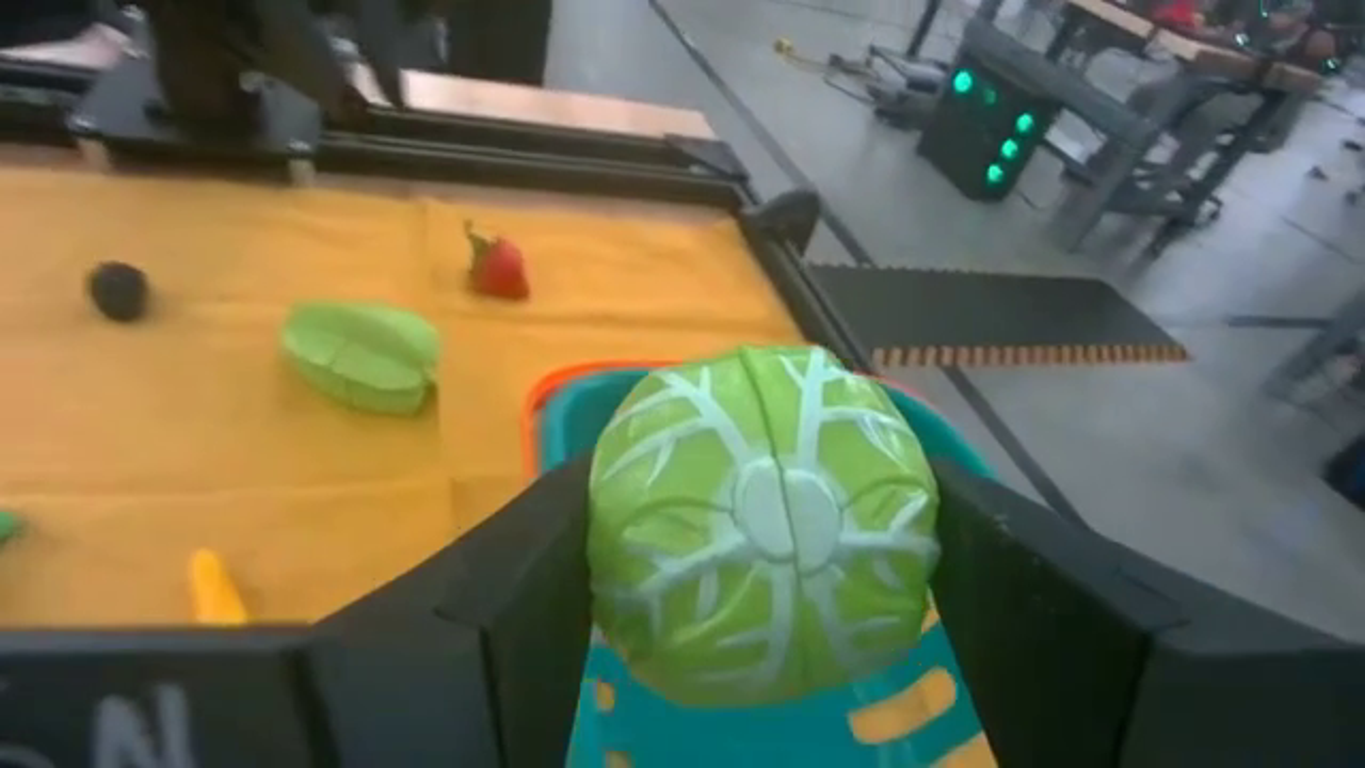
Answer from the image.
Name the smaller of the two real objects: the small black ball at (116, 284) or the round green cabbage at (764, 547).

the small black ball

Taking the basket at (636, 732) as the fixed target, in which direction, right or left, must the small black ball at (116, 284) travel within the frame?

right

The round green cabbage at (764, 547) is staying where it is; to get the small black ball at (116, 284) there, must it go farther from the camera or closer to it?

closer

Identify the direction, left or right, in which the bumpy green vegetable at (363, 348) must move to be horizontally centred in the picture.

right

